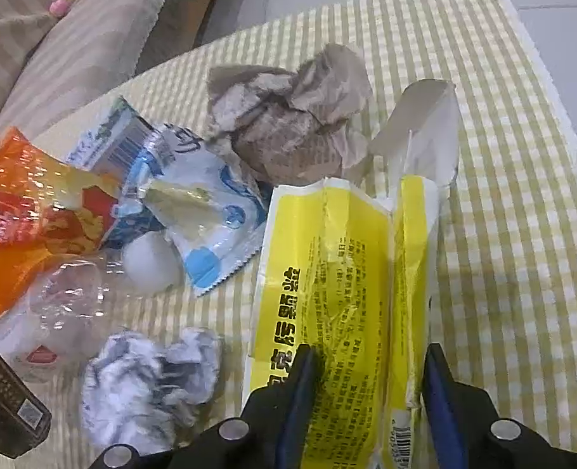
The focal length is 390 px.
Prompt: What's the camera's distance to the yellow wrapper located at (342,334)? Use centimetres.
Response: 10.7

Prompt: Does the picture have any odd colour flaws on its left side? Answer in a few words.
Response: Yes, blotchy purple and yellow fringing.

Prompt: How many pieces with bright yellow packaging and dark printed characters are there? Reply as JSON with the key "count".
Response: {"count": 1}

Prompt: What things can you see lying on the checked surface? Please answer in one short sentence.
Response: There is a yellow package with dark writing, crumpled brownish paper, crumpled silvery material, a clear bottle-like item, and blue-and-white and orange wrappers.

